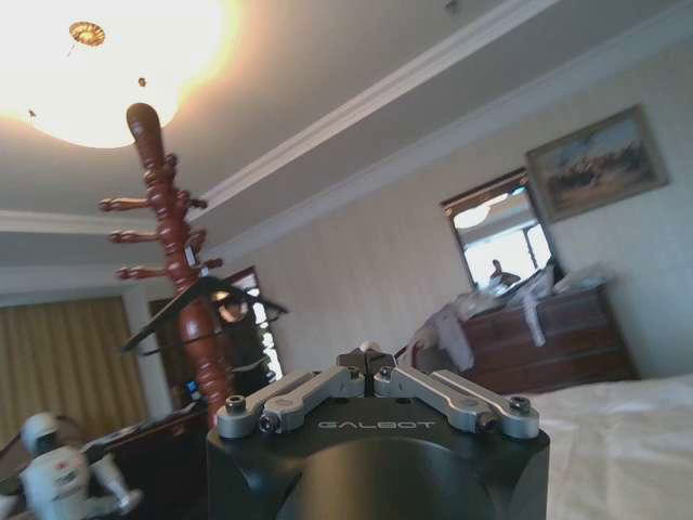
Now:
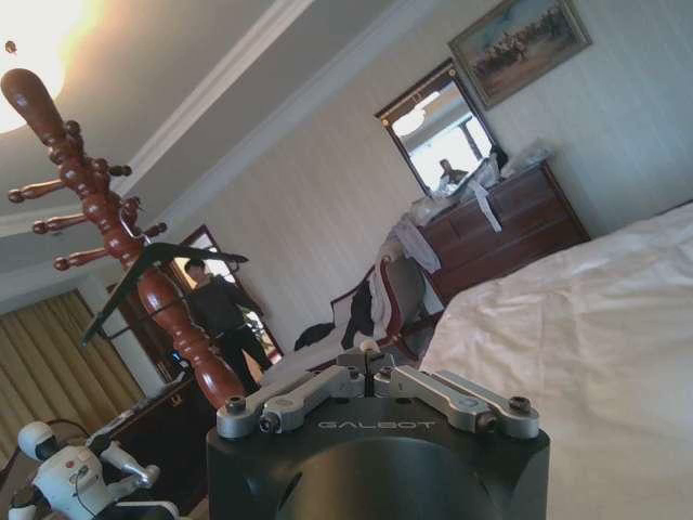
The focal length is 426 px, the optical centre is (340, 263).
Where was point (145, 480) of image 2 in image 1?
[123, 505]
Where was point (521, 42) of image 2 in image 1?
[597, 167]
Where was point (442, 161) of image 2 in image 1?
[494, 261]
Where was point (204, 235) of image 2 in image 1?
[249, 277]
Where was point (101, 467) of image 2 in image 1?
[88, 477]
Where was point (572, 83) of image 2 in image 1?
[643, 217]
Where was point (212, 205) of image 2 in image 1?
[266, 250]
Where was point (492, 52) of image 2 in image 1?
[566, 171]
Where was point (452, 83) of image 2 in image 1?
[521, 190]
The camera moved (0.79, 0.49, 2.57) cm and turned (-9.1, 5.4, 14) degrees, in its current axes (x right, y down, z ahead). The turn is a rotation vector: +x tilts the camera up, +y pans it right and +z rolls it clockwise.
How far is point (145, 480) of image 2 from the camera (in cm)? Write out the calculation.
In image 1: (123, 505)
Lens distortion: small
Corrected for the turn = (123, 505) rotated by (9.1, -5.4, -14) degrees = (147, 478)
Parallax in x = 147 - 145 = 2 px, too small to triangulate
Depth ≈ 246.4 cm
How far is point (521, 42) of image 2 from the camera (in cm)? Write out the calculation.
In image 1: (597, 167)
Lens distortion: small
Corrected for the turn = (597, 167) rotated by (9.1, -5.4, -14) degrees = (520, 43)
Parallax in x = 520 - 521 = -1 px, too small to triangulate
Depth ≈ 308.3 cm
